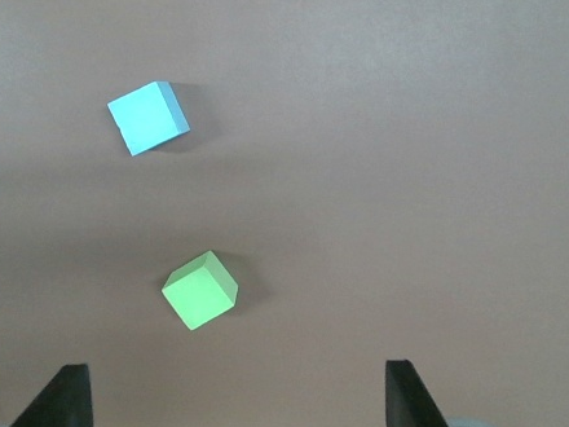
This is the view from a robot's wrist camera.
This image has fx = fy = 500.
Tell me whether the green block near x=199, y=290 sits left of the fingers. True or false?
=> true
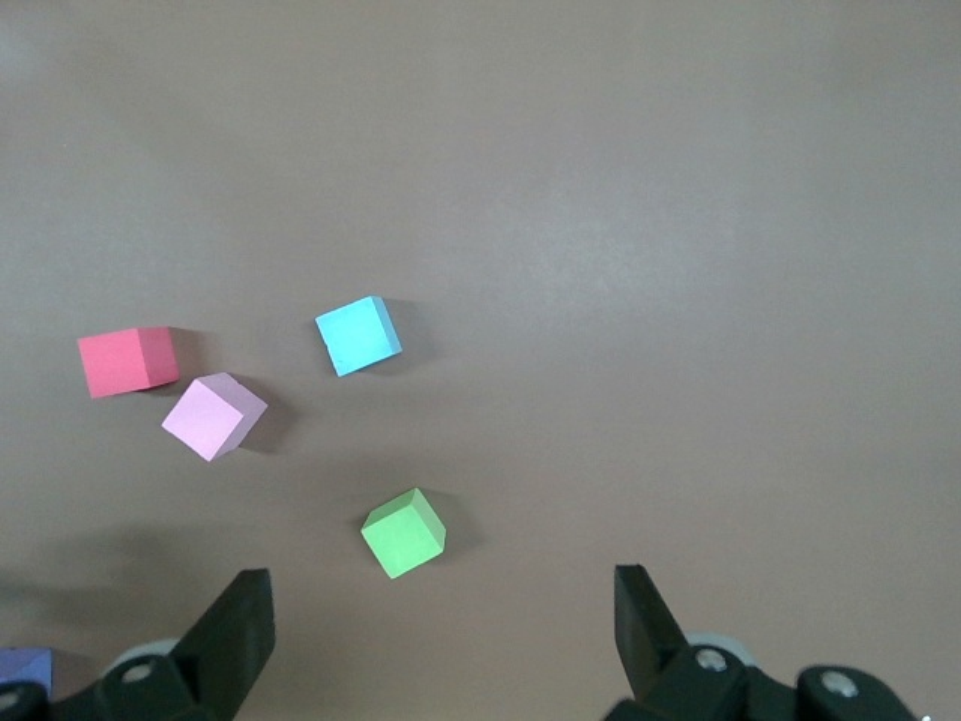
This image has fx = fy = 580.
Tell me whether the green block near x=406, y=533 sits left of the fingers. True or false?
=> true
